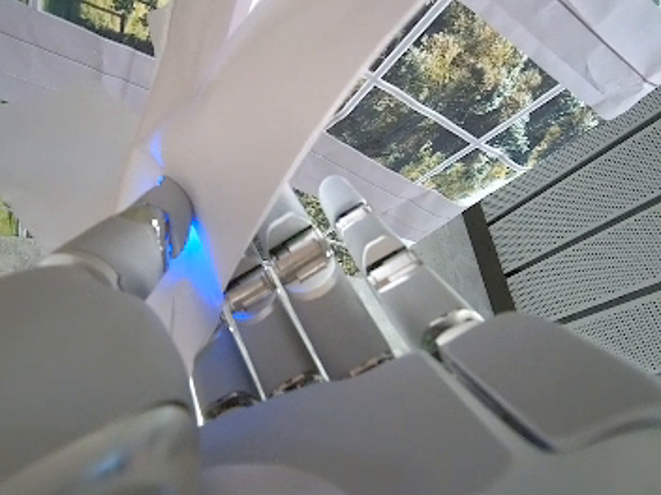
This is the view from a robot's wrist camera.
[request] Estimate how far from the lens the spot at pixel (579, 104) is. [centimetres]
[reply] Roughly 63.0 cm.
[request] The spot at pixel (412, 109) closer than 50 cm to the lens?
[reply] No
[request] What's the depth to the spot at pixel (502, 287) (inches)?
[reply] It's roughly 64.0 in from the lens.
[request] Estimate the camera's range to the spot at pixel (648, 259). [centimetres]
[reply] The spot at pixel (648, 259) sits about 130.7 cm away.
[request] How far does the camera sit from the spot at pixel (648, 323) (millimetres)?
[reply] Maybe 1279 mm.
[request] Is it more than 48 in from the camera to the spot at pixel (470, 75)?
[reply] No
